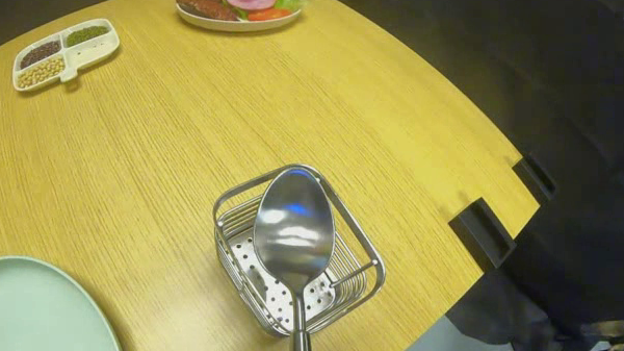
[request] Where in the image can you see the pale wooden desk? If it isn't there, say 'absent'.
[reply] (153, 150)
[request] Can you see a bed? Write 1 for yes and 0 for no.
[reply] 0
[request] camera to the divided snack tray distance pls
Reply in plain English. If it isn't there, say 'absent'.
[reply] About 36 centimetres from the camera.
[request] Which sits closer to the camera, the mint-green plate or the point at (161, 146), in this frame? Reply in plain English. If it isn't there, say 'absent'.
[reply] The mint-green plate is closer to the camera.
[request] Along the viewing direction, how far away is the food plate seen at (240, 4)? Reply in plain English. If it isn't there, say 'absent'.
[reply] Somewhere near 49 centimetres.
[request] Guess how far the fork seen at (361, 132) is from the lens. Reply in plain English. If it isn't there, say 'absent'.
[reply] absent
